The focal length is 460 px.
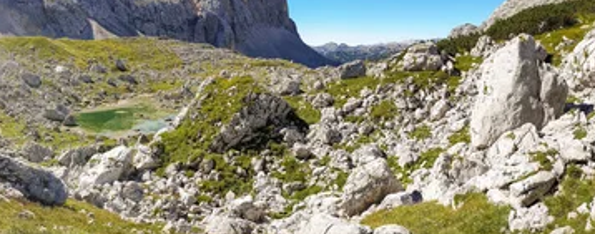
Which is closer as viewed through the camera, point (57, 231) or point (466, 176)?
point (57, 231)

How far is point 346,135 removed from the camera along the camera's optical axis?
154ft

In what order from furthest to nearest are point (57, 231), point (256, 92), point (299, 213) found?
point (256, 92)
point (299, 213)
point (57, 231)

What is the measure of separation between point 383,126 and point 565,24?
47165 mm

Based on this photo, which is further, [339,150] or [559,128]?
[339,150]

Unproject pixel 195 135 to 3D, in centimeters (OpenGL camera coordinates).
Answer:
(-971, -172, -4770)

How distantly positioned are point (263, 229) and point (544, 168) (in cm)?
1727

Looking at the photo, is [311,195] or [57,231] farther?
[311,195]

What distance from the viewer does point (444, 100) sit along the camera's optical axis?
4718 cm

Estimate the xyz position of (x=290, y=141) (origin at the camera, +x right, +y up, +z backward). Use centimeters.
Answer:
(-53, -242, -4650)

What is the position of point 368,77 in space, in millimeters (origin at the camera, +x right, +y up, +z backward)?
(9450, 5256, -60292)

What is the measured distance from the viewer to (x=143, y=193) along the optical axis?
41.0m

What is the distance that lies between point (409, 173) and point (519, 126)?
29.4 feet

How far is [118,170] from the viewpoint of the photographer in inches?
1732

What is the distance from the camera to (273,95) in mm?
50714

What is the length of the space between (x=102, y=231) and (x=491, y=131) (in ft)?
78.9

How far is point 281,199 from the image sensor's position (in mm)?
37071

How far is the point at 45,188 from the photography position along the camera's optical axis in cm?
3083

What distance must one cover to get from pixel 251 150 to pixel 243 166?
2691 millimetres

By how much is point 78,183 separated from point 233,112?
14606 mm

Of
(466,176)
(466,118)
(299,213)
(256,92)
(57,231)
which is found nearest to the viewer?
(57,231)

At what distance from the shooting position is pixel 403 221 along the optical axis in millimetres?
24012

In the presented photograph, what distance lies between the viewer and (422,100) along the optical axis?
49.9 metres
